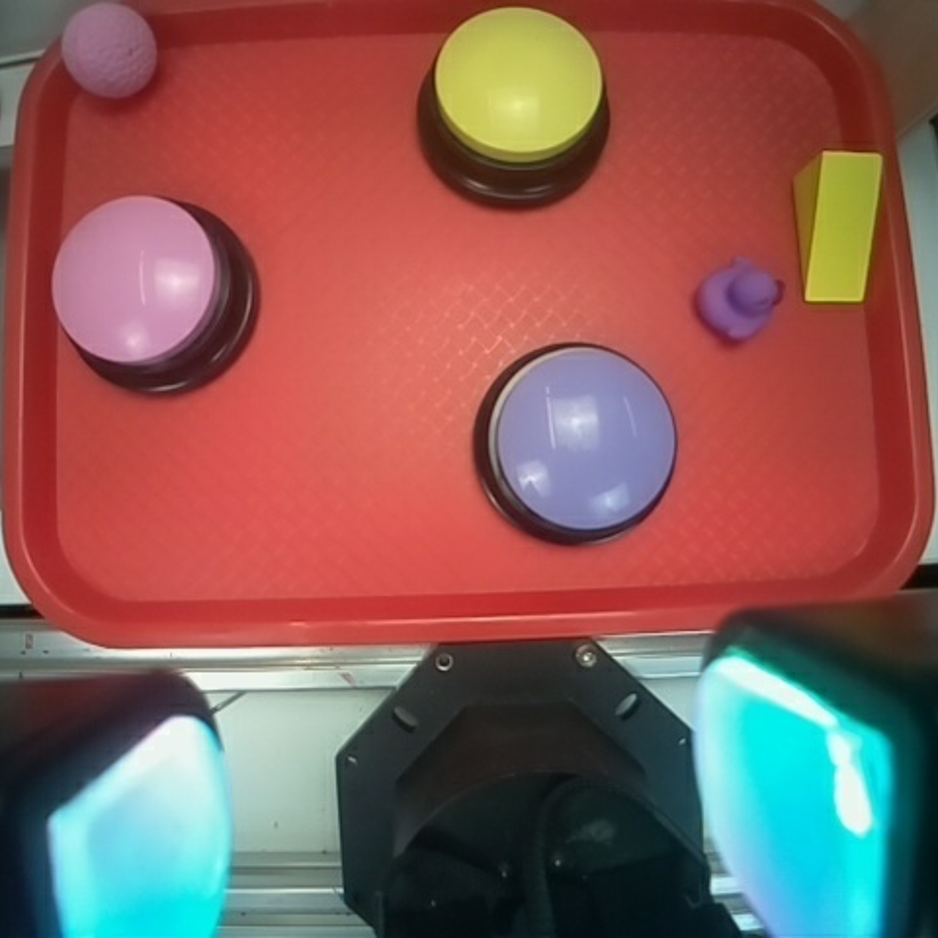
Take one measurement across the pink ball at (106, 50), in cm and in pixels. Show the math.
True span ≈ 4.1 cm
Edges: (61, 50), (157, 50)
Apparent span = 157 − 61 = 96 px
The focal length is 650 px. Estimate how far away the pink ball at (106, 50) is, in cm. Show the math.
Distance = focal length × true span ÷ apparent span = 650 × 4.1 ÷ 96 = 27.8 cm
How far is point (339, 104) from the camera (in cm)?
29.6
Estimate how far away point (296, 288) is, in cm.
29.1
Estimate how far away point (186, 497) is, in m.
0.284
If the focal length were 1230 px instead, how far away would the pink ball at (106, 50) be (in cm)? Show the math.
Distance = focal length × true span ÷ apparent span = 1230 × 4.1 ÷ 96 = 52.5 cm
